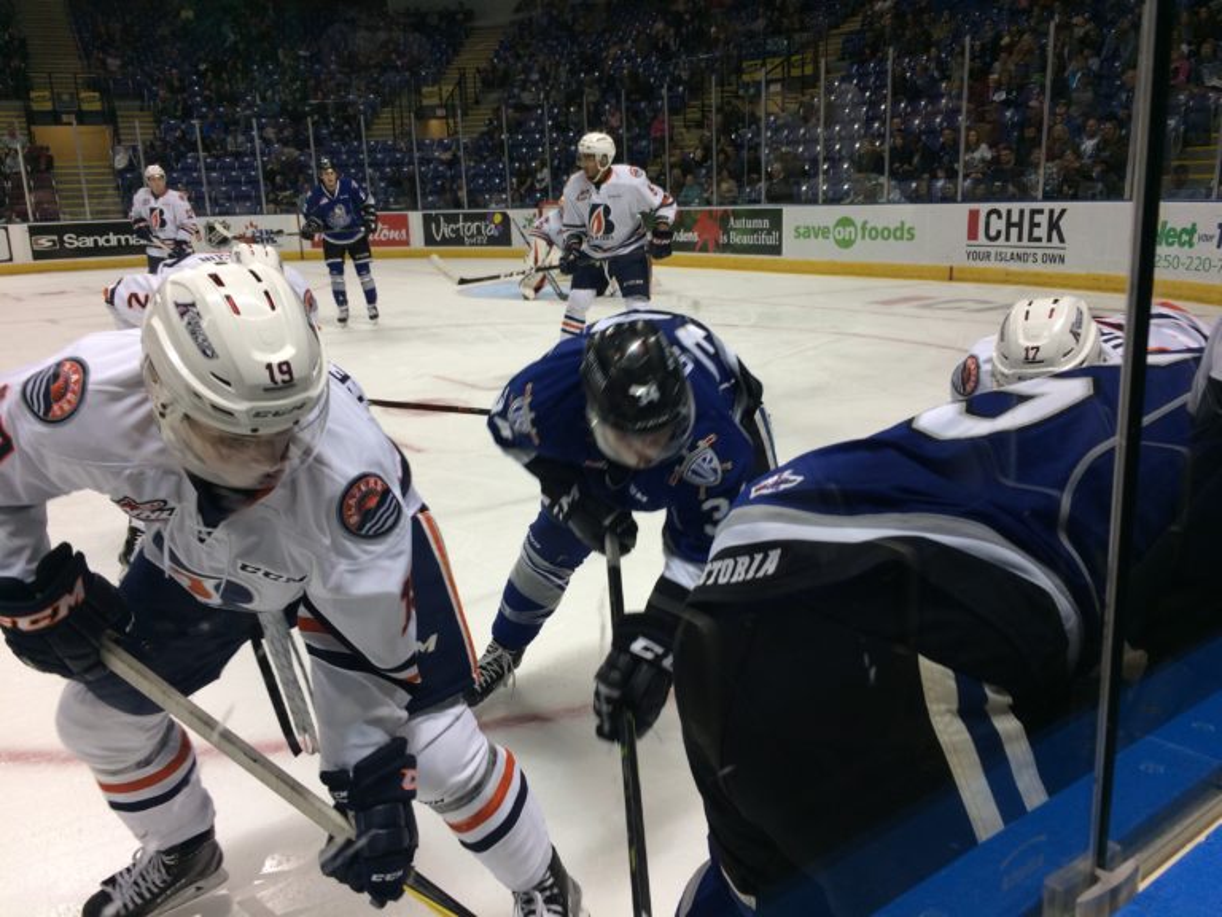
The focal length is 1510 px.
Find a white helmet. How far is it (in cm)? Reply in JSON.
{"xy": [234, 374], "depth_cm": 205.4}
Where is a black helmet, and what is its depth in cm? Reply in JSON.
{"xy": [635, 394], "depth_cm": 251.3}
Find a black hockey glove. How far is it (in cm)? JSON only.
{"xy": [374, 823], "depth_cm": 221.3}
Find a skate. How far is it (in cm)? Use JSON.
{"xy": [551, 895], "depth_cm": 246.6}
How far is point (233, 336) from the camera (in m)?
2.08
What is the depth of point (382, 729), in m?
2.30
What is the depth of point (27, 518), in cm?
227.7
